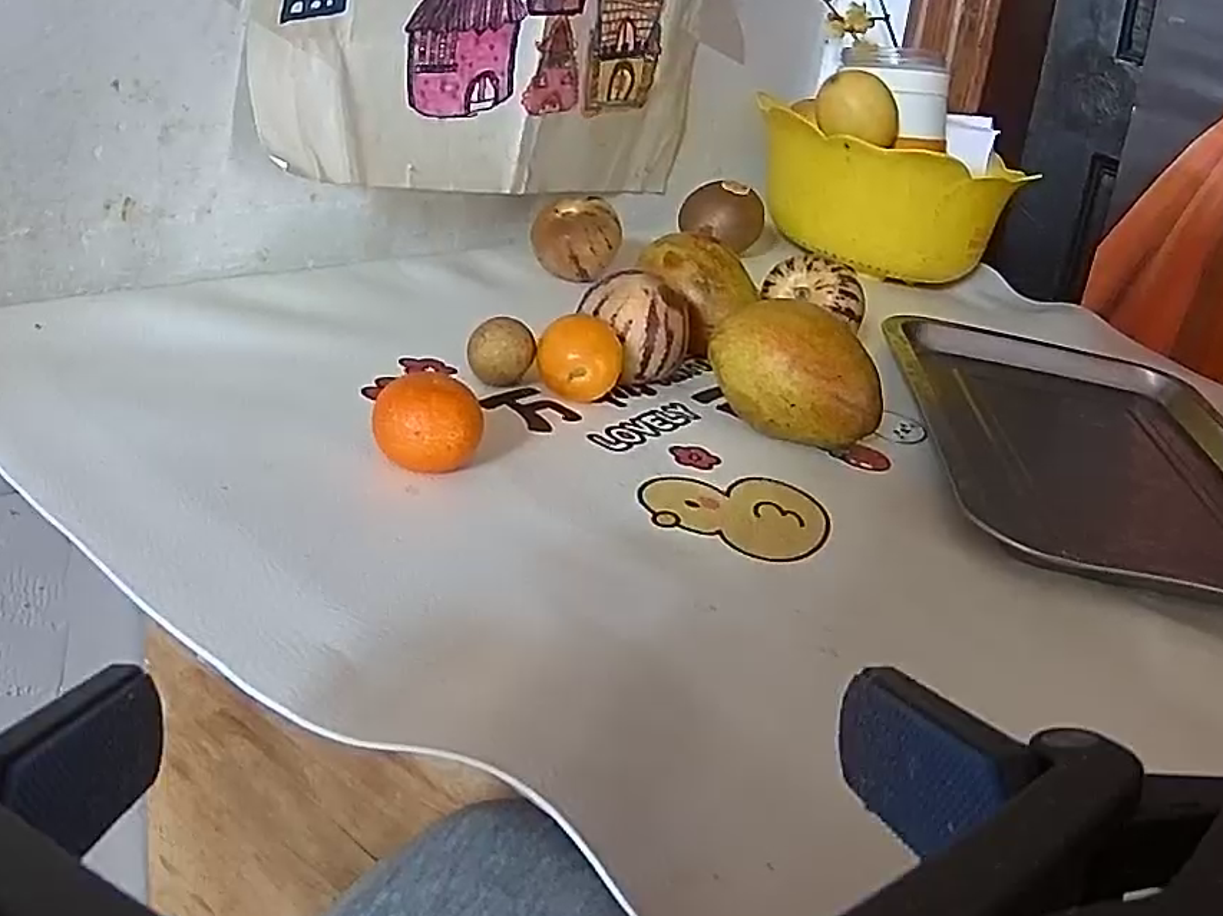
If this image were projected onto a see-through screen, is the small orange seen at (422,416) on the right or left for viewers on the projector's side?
left

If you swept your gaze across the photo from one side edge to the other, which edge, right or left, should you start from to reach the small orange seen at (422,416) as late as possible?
right

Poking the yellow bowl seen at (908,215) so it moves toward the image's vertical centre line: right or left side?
right

